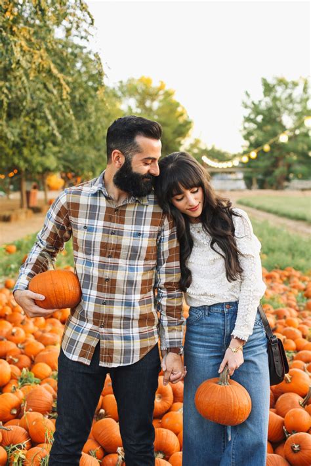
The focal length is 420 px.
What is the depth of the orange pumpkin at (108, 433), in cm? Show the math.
Edges: (107, 417), (108, 453)
True size ~ 22.7 cm
Apparent size = sqrt((108 - 107)**2 + (453 - 417)**2) = 36 px
Depth = focal length * true size / apparent size = 420 * 22.7 / 36 = 264.8 cm
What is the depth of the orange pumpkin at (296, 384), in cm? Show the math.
Edges: (300, 369), (282, 393)
True size ~ 22.7 cm
Apparent size = sqrt((300 - 282)**2 + (393 - 369)**2) = 30 px
Depth = focal length * true size / apparent size = 420 * 22.7 / 30 = 317.8 cm
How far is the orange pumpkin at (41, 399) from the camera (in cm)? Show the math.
Edges: (41, 385), (42, 414)
True size ~ 20.4 cm
Apparent size = sqrt((42 - 41)**2 + (414 - 385)**2) = 29 px
Depth = focal length * true size / apparent size = 420 * 20.4 / 29 = 295.4 cm
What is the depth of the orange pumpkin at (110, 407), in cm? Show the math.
Edges: (112, 394), (116, 420)
True size ~ 19.2 cm
Apparent size = sqrt((116 - 112)**2 + (420 - 394)**2) = 26 px
Depth = focal length * true size / apparent size = 420 * 19.2 / 26 = 310.2 cm
